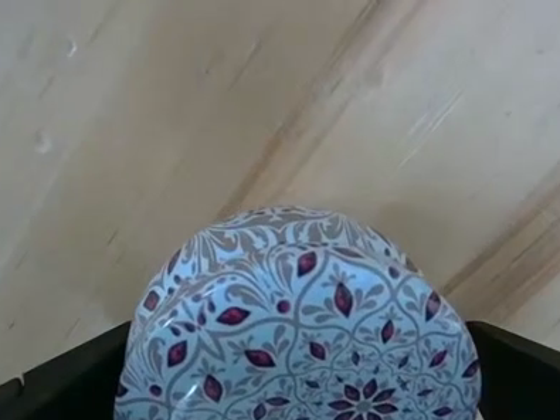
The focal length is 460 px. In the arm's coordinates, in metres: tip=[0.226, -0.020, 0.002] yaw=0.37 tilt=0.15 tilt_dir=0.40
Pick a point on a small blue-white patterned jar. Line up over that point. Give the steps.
Small blue-white patterned jar: at (297, 383)
Going straight down, the gripper lands at: (308, 340)
Error right in the image ≈ -0.010 m
Error up in the image ≈ 0.013 m (as if seen from straight overhead; perspective puts the point's pixel below the landing spot)
Image right, in the arm's axes = (cos(yaw), sin(yaw)) = (cos(0.37), sin(0.37)) = (0.932, 0.362)
Image up, in the arm's axes = (-sin(yaw), cos(yaw)) = (-0.362, 0.932)
Move = error right × image right + error up × image up = -0.010 × (0.932, 0.362) + 0.013 × (-0.362, 0.932) = (-0.014, 0.008) m
Target = tip + move = (0.226, -0.020) + (-0.014, 0.008) = (0.212, -0.012) m
Distance to move = √((-0.014)² + 0.008²) = 0.016 m
Already lined up (within 0.02 m)? 0.016 < 0.02, so yes
